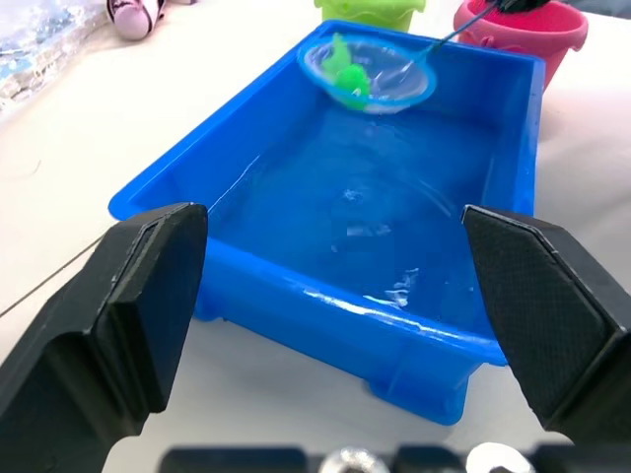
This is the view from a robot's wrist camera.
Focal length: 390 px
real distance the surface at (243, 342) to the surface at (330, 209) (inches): 4.4
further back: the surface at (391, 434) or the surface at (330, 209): surface at (330, 209)
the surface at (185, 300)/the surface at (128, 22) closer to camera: surface at (185, 300)
